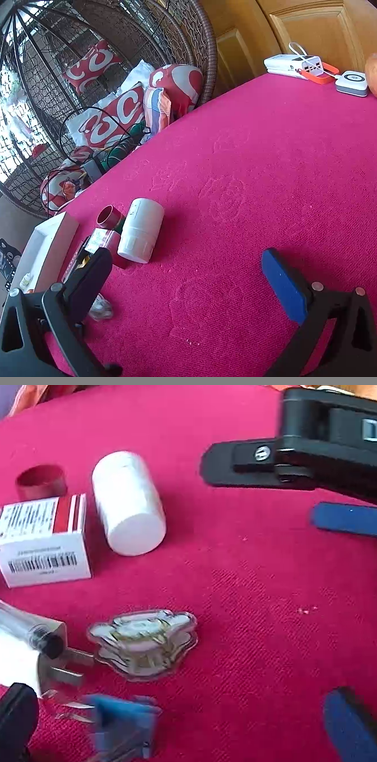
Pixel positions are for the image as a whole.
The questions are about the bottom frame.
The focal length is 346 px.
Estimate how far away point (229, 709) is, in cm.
13.3
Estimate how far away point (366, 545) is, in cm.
20.2
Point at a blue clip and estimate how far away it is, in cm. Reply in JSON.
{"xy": [124, 725], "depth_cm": 11.2}
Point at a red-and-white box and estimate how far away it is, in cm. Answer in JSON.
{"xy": [42, 548], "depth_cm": 15.7}
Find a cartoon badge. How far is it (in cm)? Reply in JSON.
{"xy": [143, 641], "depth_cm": 13.1}
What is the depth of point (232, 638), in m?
0.156
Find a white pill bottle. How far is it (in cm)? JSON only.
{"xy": [129, 504], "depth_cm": 17.0}
